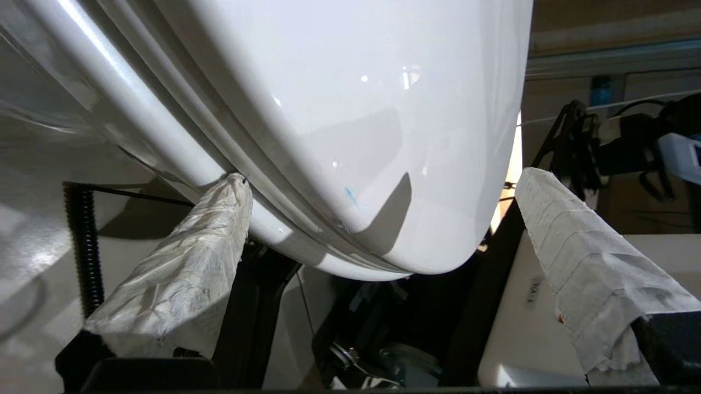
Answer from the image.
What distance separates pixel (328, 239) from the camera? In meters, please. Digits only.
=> 0.161
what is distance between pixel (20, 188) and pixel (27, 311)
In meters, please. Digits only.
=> 0.147
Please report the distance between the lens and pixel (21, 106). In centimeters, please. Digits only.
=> 38.6
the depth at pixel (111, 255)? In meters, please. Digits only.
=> 0.477
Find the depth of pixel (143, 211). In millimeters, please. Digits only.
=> 499
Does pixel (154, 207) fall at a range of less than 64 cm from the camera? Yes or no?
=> yes
